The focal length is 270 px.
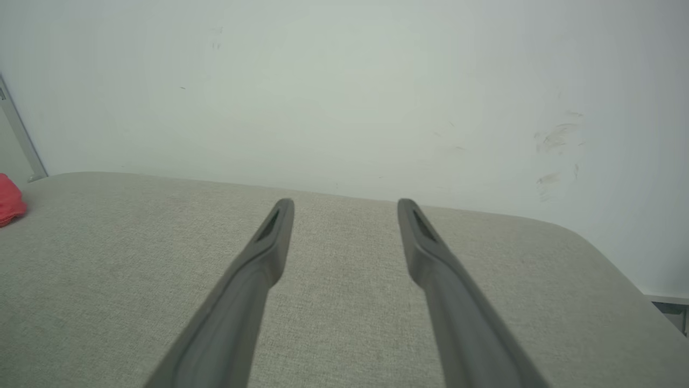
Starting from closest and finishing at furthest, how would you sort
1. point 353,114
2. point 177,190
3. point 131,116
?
point 177,190 → point 353,114 → point 131,116

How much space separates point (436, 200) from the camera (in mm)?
643

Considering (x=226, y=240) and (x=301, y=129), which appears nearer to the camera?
(x=226, y=240)

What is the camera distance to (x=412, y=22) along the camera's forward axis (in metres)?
0.495

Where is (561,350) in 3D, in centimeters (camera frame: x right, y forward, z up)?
(20.9, 23.9, -15.3)

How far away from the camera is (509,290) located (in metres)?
0.302

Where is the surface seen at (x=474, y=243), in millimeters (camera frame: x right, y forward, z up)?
(190, 378, -76)

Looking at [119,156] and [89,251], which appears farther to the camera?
[119,156]

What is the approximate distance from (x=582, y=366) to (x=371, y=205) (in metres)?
0.334

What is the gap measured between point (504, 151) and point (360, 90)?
343 mm

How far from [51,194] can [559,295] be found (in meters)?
0.817

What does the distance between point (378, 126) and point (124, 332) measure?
1.744 feet

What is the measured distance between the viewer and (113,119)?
687mm

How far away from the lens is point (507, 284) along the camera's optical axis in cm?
30.9

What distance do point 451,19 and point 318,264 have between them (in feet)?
1.638

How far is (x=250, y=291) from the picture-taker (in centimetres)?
7.1

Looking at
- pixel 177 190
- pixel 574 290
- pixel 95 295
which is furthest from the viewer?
pixel 177 190

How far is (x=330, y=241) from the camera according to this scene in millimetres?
360

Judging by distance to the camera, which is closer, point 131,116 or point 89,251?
point 89,251

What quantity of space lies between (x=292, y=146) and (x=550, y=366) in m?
0.586

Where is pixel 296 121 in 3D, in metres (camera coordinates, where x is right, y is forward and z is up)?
(-0.108, 0.612, 0.162)

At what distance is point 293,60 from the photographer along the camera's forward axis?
55.6cm

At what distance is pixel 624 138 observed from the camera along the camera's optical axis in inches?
20.37
